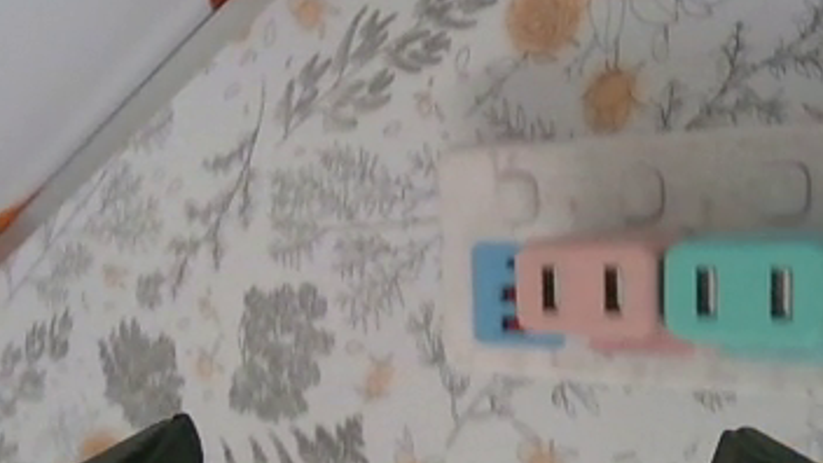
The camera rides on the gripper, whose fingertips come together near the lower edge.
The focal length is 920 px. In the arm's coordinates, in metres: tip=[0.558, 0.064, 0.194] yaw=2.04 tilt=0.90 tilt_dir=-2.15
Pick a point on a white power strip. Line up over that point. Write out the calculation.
White power strip: at (810, 185)
Spot straight below the gripper: (750, 328)
Error right in the image: about 0.024 m
Error up in the image: about 0.044 m
Image right, in the arm's axes = (cos(yaw), sin(yaw)) = (cos(2.04), sin(2.04)) = (-0.452, 0.892)
Image up, in the arm's axes = (-sin(yaw), cos(yaw)) = (-0.892, -0.452)
Move = error right * image right + error up * image up = 0.024 * (-0.452, 0.892) + 0.044 * (-0.892, -0.452) = (-0.050, 0.002) m
New position = tip + move = (0.558, 0.064) + (-0.050, 0.002) = (0.508, 0.066) m
Distance to move = sqrt((-0.050)^2 + 0.002^2) = 0.050 m
Already lined up (within 0.02 m)? 0.050 >= 0.02, so no
